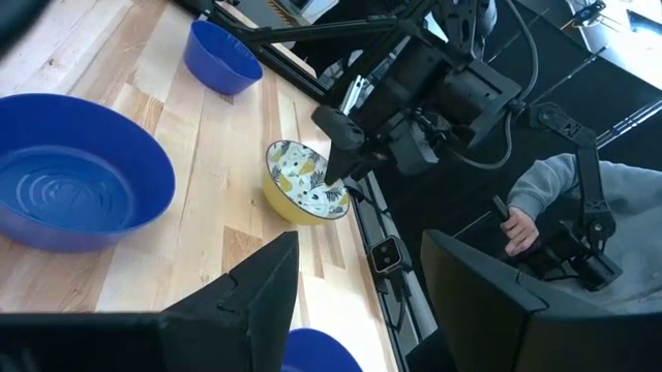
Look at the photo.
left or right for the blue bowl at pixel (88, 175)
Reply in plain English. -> Relative to my fingers, the blue bowl at pixel (88, 175) is on my left.
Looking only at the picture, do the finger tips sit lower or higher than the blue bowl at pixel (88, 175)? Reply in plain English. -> In the picture, the finger tips appear lower than the blue bowl at pixel (88, 175).
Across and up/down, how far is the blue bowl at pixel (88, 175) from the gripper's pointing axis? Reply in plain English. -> The sideways and vertical offset from the gripper's axis to the blue bowl at pixel (88, 175) is 8.3 inches left and 1.0 inches down.
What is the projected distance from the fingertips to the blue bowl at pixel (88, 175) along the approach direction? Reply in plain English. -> The approach-axis offset between the TCP and the blue bowl at pixel (88, 175) is 6.4 inches.
